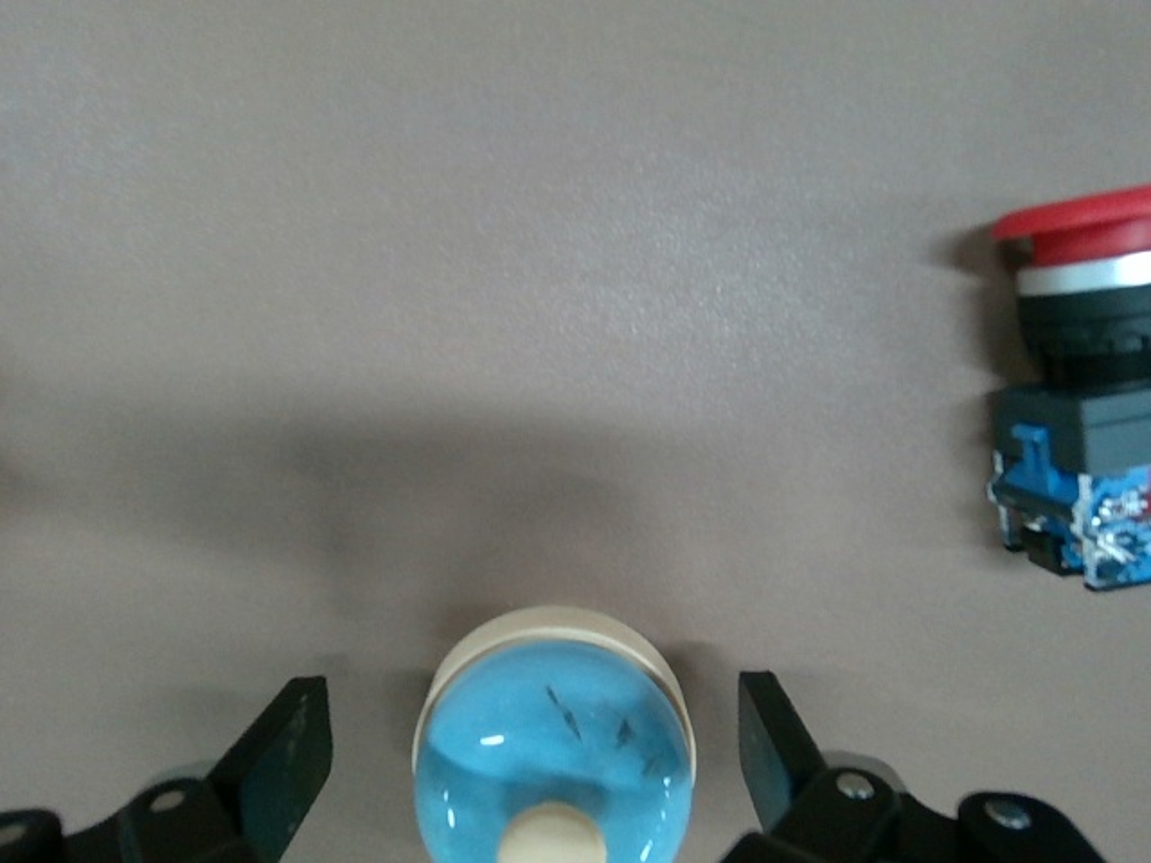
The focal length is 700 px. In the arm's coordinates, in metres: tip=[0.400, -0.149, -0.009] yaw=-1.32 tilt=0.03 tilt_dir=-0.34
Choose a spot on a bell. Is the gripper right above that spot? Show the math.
Bell: pixel (554, 745)
Where the gripper would land: (533, 687)
Error right in the image ≈ 0.005 m
Error up in the image ≈ 0.004 m
Image right, in the arm's axes = (cos(yaw), sin(yaw)) = (cos(-1.32), sin(-1.32)) = (0.248, -0.969)
Image up, in the arm's axes = (-sin(yaw), cos(yaw)) = (0.969, 0.248)
Move = error right × image right + error up × image up = 0.005 × (0.248, -0.969) + 0.004 × (0.969, 0.248) = (0.005, -0.004) m
Target = tip + move = (0.400, -0.149) + (0.005, -0.004) = (0.405, -0.153) m
Distance to move = √(0.005² + (-0.004)²) = 0.006 m
Lined up (within 0.02 m)? 0.006 < 0.02, so yes
